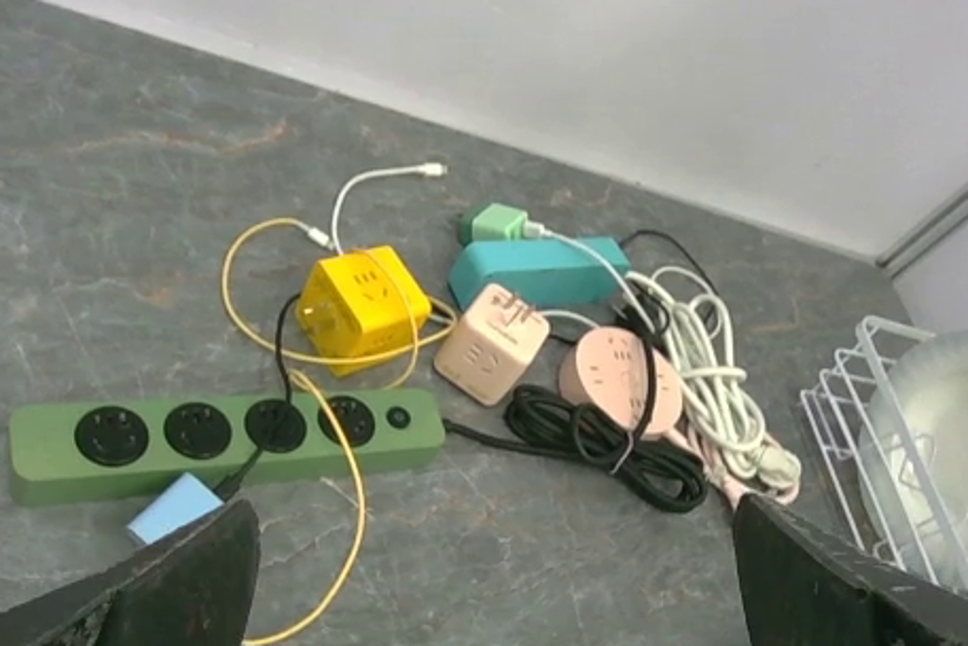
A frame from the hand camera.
Q: If I tell you to grab whichever is farther right in the image, which do you take, the yellow plug or the green power strip?
A: the yellow plug
Q: Would a gripper starting at the right edge of the image have less or more risk of hitting the green power strip than one at the left edge?
A: less
Q: If a waterline drawn on the image rose steadily from its bottom edge, which of the yellow plug or the green power strip would it reach first?
A: the green power strip
Q: If a banner gradually covered the image from the bottom up, which of the green power strip or the yellow plug would be hidden first?
A: the green power strip
